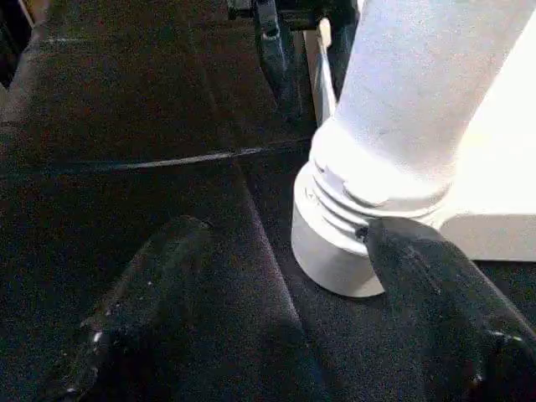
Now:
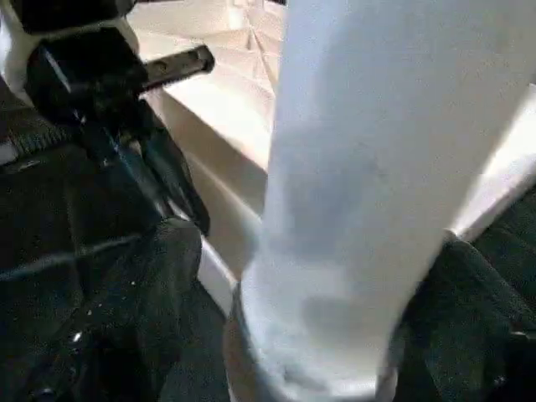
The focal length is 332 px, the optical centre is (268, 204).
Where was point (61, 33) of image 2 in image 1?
out of view
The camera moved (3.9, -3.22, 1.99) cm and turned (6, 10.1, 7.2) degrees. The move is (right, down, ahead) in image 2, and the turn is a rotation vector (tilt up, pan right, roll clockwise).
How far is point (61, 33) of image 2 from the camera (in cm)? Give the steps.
Match in image 1: out of view, so can't triangulate
Depth ≈ 15.9 cm
